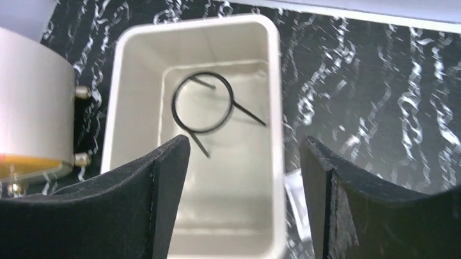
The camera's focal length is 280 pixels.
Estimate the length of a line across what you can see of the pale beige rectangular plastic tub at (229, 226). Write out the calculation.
Actual size ≈ 21.1 cm
Opposite edges: (105, 141), (282, 135)
Size in pixels = sqrt((282 - 105)^2 + (141 - 135)^2) = 177 px
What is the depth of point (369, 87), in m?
0.447
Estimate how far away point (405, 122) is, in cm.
42.6
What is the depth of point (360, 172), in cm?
8.9
